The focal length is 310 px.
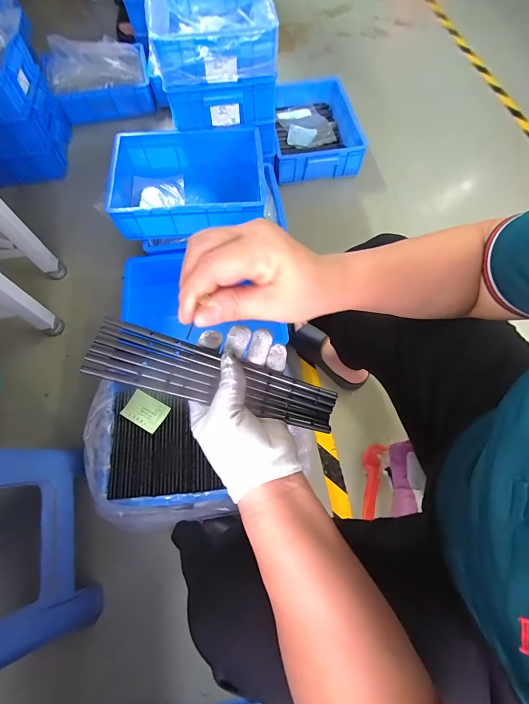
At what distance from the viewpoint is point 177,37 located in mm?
741

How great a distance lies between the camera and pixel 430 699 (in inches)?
8.52

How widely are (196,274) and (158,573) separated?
81.1 centimetres

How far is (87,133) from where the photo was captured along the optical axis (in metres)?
1.14

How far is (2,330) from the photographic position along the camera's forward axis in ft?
2.83

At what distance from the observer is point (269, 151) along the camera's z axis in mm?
1008

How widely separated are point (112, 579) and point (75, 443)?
0.32 metres

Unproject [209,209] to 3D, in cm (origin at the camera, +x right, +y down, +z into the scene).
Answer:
(-14.0, -36.6, 80.5)

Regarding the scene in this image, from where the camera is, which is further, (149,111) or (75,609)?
(149,111)

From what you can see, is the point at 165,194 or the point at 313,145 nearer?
the point at 165,194

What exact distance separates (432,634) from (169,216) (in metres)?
0.90

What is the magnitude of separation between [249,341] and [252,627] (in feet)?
0.84

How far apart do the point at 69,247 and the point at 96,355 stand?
0.88 metres

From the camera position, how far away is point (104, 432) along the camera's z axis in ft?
2.13

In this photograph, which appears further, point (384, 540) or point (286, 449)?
point (384, 540)

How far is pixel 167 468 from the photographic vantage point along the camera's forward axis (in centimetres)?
63.8

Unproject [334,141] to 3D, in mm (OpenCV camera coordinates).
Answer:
(253, -763, 1138)

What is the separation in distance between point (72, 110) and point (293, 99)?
0.85m

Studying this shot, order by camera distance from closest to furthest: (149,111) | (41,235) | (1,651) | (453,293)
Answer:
(453,293) < (1,651) < (41,235) < (149,111)

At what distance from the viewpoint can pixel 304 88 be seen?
1187 mm

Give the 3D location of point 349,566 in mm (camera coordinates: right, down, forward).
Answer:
(63, 161, 234)

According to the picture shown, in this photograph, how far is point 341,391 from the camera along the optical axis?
798 mm

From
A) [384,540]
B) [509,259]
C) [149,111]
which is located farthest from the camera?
[149,111]
